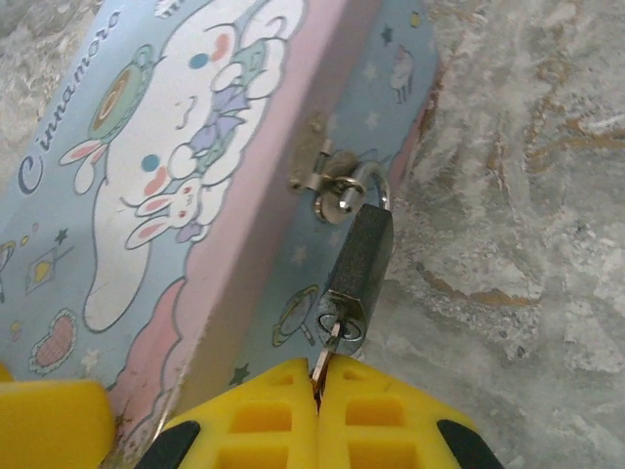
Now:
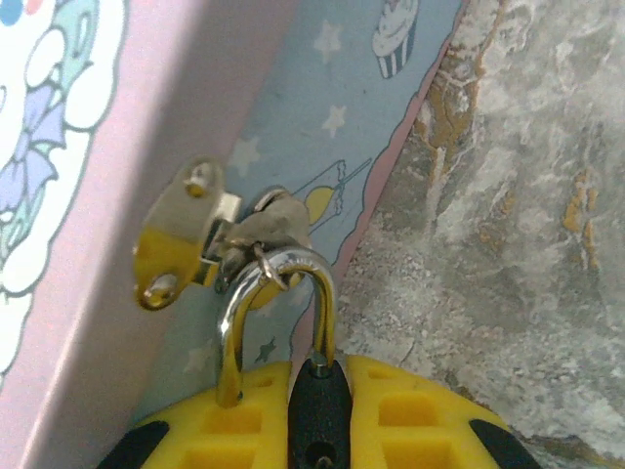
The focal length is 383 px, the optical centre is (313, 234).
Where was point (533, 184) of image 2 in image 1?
[470, 145]
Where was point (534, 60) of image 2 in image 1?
[471, 80]
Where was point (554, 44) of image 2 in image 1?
[482, 71]
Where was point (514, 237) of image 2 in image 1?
[459, 176]
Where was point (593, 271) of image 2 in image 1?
[504, 190]
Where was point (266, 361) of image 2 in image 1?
moved
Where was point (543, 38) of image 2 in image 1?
[476, 68]
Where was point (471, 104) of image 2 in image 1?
[435, 104]
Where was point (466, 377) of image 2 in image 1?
[429, 264]
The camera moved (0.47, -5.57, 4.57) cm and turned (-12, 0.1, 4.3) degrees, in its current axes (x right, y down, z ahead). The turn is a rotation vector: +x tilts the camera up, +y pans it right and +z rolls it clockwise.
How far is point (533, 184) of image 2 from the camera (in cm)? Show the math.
Match in image 1: (470, 145)
Lens distortion: small
Without the rotation = (470, 145) rotated by (12, -0.1, -4.3) degrees = (471, 42)
Disparity in y = 42 - 184 = -142 px
Pixels from centre = 42 - 234 = -192 px
Depth = (focal length * move down - pixels from centre * move ahead) / disparity = (383 * (-5.57) - (-192) * 4.57) / (-142) = (-2133.31 - (-877.44)) / (-142) = -1255.87 / (-142) = 8.8 cm
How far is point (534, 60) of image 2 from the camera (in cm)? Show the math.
Match in image 1: (471, 80)
Lens distortion: small
Without the rotation = (471, 80) rotated by (12, -0.1, -4.3) degrees = (473, -37)
Disparity in y = -37 - 60 = -97 px
Pixels from centre = -37 - 234 = -271 px
Depth = (focal length * move down - pixels from centre * move ahead) / disparity = (383 * (-5.57) - (-271) * 4.57) / (-97) = (-2133.31 - (-1238.47)) / (-97) = -894.84 / (-97) = 9.2 cm
